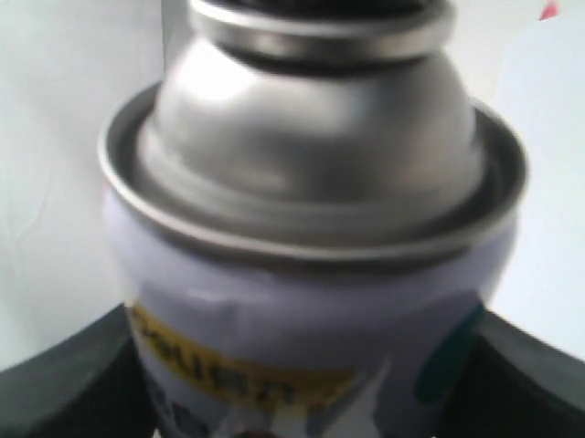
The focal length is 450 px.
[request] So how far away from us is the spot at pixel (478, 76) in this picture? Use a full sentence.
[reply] The spot at pixel (478, 76) has a depth from the camera of 327 mm.
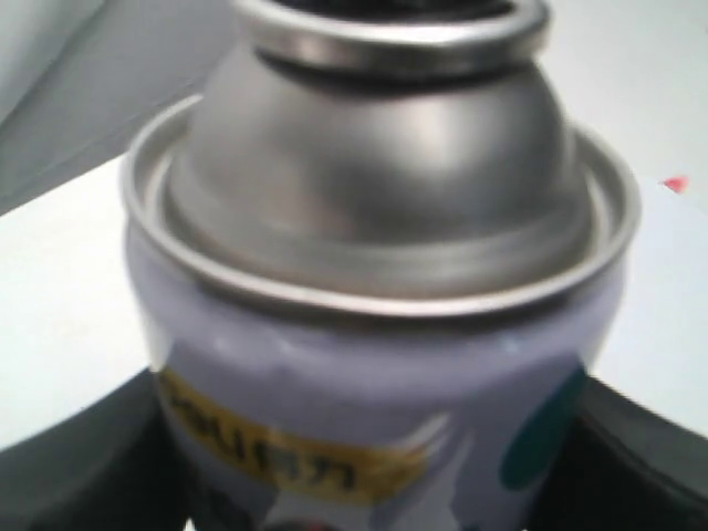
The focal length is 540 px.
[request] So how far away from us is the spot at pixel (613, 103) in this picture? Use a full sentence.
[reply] The spot at pixel (613, 103) has a depth from the camera of 403 mm.
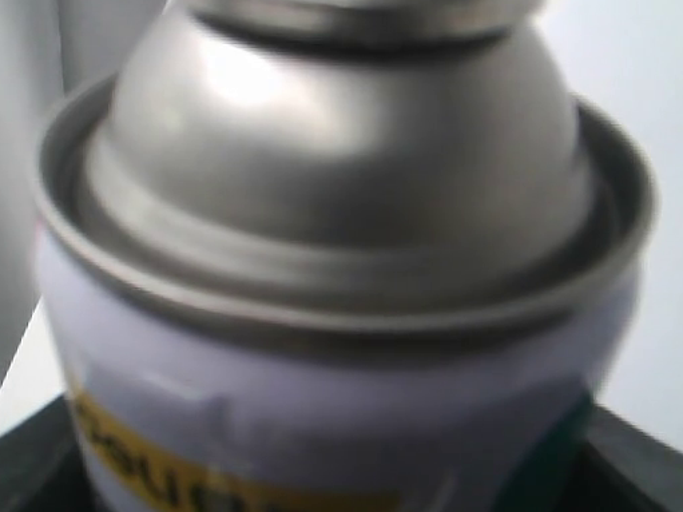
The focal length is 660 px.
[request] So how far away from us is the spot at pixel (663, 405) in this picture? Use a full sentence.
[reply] The spot at pixel (663, 405) has a depth from the camera of 163 mm.
